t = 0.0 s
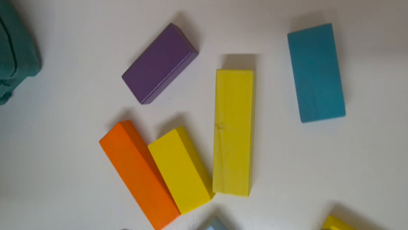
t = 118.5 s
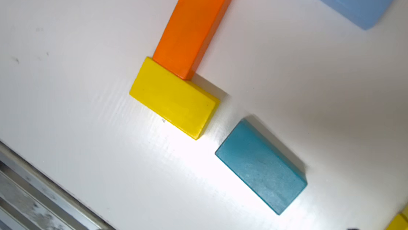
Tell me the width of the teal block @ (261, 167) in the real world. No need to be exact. about 3 cm
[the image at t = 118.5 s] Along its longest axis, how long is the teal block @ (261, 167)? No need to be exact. about 6 cm
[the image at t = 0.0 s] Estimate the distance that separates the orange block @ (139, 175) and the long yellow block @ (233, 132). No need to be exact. about 9 cm
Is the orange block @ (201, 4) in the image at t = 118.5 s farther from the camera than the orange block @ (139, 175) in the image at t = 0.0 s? no
